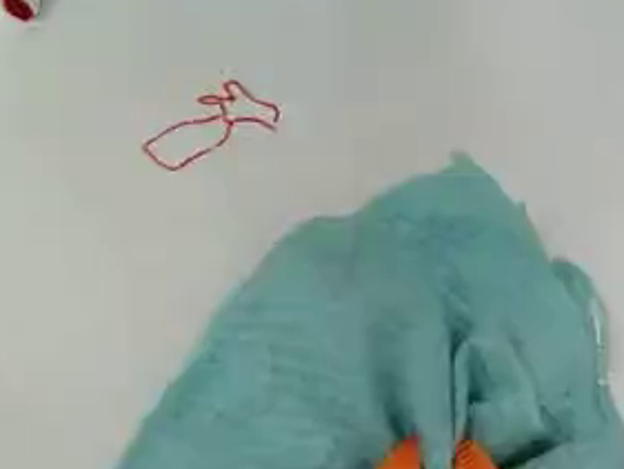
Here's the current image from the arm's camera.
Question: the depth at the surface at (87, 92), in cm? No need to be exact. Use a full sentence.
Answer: From the lens, the surface at (87, 92) is about 36cm away.

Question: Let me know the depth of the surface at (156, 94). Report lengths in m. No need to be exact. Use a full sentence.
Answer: Along the camera's viewing axis, the surface at (156, 94) is 0.35m out.

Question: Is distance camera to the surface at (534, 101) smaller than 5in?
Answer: no

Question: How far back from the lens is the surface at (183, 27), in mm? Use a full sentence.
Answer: Measured from the camera, the surface at (183, 27) is 374mm away.

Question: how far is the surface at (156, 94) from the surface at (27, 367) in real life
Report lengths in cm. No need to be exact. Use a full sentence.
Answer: The distance of the surface at (27, 367) from the surface at (156, 94) is about 16cm.

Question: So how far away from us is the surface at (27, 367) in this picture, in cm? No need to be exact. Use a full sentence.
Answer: In this image, the depth of the surface at (27, 367) is roughly 26cm.

